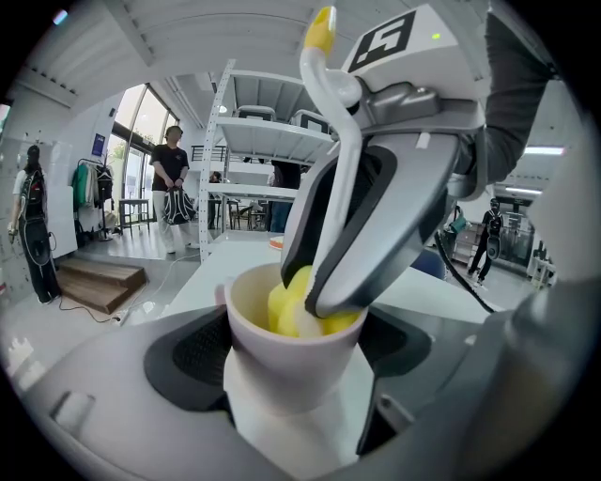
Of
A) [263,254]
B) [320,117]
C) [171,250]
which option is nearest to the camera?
[263,254]

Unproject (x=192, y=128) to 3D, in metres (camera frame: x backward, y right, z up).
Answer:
(-4.689, -4.955, 5.229)

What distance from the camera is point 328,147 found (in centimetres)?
97.9

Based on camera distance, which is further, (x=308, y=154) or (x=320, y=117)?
(x=308, y=154)

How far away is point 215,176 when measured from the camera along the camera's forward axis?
350.6 centimetres

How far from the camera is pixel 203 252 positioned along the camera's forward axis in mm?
776

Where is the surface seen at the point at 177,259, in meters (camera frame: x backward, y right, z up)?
(-1.314, -1.350, -0.239)

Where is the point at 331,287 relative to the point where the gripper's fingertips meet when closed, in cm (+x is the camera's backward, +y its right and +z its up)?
(3.4, 1.2, 2.6)

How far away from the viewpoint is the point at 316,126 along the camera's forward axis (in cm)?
88.2

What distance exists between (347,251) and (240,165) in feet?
22.515

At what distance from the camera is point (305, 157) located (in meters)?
1.275

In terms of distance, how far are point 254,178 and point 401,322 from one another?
7.198 meters

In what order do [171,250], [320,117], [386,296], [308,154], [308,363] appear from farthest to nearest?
[171,250]
[308,154]
[320,117]
[386,296]
[308,363]

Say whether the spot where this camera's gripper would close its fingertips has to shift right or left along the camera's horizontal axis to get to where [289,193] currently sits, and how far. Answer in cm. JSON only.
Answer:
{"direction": "left", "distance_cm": 5.4}

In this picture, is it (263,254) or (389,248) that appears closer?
(389,248)

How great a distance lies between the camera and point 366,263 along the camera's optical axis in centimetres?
7.2

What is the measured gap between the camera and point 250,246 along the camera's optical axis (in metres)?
0.500

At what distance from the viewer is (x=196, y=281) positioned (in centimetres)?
23.0

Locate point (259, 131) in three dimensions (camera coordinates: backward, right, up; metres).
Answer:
(-0.798, -0.251, 0.718)

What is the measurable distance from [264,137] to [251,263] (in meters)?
0.980

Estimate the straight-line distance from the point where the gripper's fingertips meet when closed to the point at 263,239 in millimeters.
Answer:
1035

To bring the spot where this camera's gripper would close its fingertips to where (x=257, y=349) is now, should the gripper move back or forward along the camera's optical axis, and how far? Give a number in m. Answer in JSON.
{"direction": "back", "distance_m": 0.062}

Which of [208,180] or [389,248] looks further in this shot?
[208,180]

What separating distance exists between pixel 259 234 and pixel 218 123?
3.057ft

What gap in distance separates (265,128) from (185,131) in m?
7.286

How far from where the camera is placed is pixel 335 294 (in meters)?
0.075

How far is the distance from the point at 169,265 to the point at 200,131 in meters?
7.792
